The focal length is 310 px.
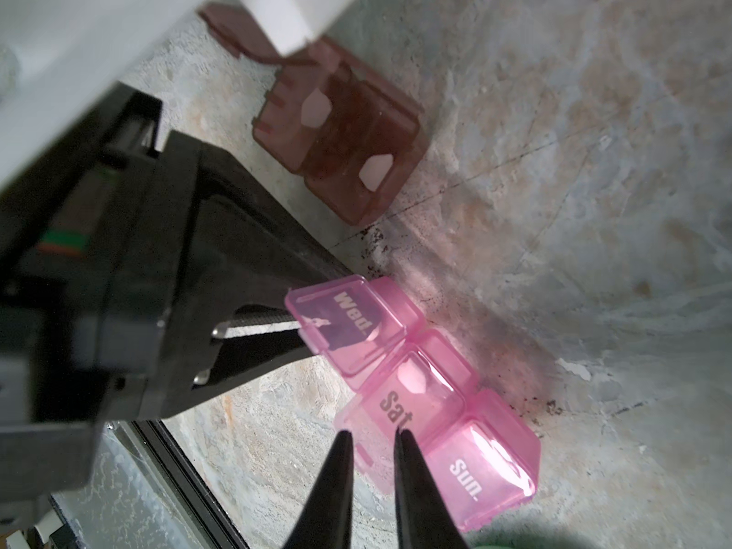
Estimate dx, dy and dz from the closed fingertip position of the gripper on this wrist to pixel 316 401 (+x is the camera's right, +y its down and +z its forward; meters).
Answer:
(-0.027, 0.017, 0.078)

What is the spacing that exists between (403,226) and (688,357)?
0.323 ft

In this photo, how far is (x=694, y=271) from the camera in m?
0.090

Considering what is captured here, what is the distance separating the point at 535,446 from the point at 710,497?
0.052m

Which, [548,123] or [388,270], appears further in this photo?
[388,270]

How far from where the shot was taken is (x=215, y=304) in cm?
8.0

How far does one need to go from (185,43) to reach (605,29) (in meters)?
0.183

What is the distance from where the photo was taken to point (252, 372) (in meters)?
0.111

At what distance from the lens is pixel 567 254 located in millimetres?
103

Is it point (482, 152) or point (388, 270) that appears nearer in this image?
point (482, 152)

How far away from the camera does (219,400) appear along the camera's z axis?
0.722 ft

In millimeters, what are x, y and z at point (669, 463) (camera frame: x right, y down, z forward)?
(101, 59, 104)

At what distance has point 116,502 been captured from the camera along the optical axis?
367 mm

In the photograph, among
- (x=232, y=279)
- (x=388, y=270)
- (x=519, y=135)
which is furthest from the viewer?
(x=388, y=270)

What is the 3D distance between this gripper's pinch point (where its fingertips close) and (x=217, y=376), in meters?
0.054

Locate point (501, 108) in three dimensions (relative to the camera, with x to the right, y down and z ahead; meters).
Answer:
(0.045, -0.051, 0.102)

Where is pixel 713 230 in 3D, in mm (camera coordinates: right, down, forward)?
(96, -11, 86)

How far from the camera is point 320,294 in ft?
0.325

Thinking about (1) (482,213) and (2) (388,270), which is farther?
(2) (388,270)

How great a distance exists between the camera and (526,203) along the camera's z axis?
0.105 m

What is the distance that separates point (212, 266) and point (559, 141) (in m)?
0.107

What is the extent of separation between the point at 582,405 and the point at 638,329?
3.2cm

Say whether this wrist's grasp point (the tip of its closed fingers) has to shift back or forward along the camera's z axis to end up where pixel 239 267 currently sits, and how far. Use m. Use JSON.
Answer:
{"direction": "back", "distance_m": 0.017}

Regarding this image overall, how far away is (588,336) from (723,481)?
56mm

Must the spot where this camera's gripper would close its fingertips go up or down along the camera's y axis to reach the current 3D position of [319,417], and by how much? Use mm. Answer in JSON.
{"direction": "down", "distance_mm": 25}

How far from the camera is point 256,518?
0.765ft

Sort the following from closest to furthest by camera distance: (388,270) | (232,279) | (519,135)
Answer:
(232,279)
(519,135)
(388,270)
